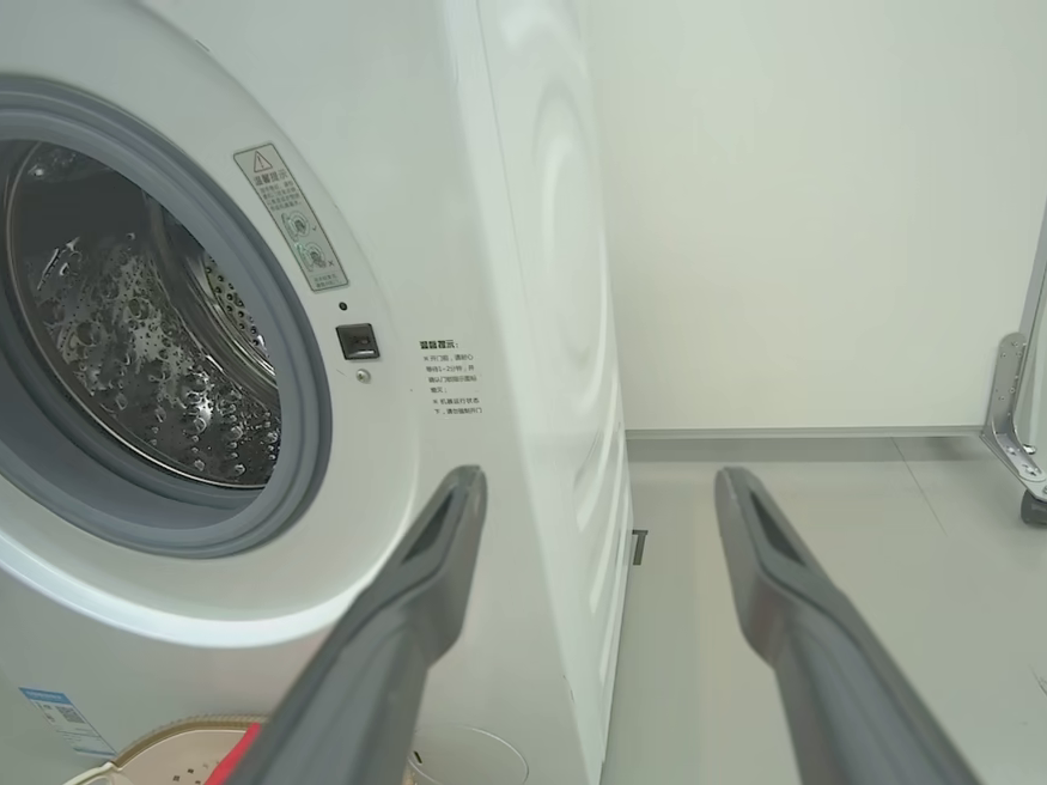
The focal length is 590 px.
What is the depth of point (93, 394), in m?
0.517
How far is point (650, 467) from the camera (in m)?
1.036
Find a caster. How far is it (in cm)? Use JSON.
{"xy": [1038, 512], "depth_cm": 79.0}
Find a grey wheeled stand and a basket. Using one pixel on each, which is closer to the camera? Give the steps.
Grey wheeled stand: pixel (1000, 434), depth ≈ 89.9 cm
Basket: pixel (154, 776), depth ≈ 48.2 cm
Comparison: 48.2 < 89.9
Closer to the camera: basket
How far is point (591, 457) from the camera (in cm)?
52.8
